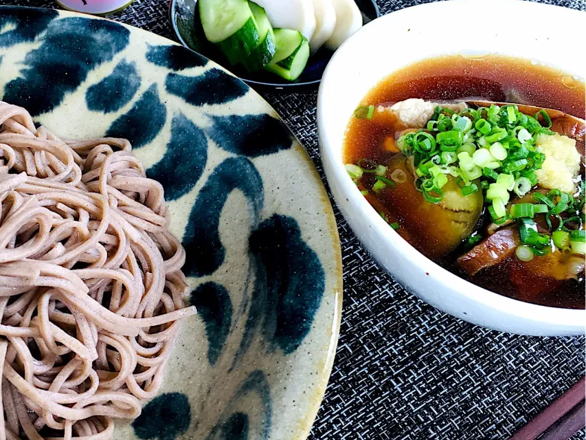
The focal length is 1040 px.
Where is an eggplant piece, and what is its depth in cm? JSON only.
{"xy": [428, 214], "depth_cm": 38.5}
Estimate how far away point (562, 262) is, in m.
0.378
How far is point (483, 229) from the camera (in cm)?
38.1
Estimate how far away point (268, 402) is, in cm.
33.6
